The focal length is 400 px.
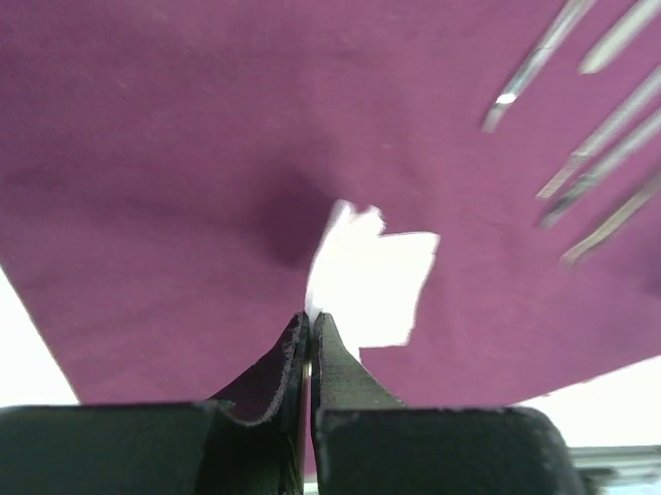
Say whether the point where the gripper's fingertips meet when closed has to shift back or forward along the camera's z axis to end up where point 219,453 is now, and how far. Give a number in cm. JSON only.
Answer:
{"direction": "back", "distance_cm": 11.2}

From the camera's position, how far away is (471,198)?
8.32 inches

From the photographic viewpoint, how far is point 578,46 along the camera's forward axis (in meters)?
0.183

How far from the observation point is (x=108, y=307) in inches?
6.87

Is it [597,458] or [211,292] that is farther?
[597,458]

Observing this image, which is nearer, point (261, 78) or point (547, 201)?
point (261, 78)

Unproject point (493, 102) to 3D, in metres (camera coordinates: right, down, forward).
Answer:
(0.072, -0.068, 0.184)

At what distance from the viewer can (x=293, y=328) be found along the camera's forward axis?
0.124 m

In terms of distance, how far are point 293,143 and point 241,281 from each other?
7.0 centimetres

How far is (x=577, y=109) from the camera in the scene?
0.203 meters

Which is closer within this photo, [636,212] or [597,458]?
[636,212]

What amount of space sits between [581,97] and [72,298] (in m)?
0.255

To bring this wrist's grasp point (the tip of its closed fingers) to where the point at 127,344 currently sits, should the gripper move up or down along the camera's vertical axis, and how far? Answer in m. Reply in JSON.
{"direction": "down", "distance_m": 0.020}

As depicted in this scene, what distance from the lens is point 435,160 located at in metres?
0.191

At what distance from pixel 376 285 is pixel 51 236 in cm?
15.0

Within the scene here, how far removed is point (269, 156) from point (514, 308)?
207 millimetres

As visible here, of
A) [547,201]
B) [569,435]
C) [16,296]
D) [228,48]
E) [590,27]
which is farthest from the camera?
[569,435]

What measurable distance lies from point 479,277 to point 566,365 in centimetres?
18.1

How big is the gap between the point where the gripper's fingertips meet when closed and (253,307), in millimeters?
64

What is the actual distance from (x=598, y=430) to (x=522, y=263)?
0.374m

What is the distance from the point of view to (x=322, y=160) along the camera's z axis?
17.2 centimetres

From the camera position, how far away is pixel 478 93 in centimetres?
17.9

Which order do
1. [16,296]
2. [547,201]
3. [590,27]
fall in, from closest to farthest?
[16,296] < [590,27] < [547,201]

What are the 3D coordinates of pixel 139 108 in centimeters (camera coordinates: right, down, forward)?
(-6.8, -4.9, 13.8)

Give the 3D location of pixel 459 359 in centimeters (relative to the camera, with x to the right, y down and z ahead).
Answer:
(8.9, 7.9, 29.2)

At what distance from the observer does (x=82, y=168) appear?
0.142 m

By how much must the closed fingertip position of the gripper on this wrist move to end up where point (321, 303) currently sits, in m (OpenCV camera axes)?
(0.003, -0.006, -0.009)
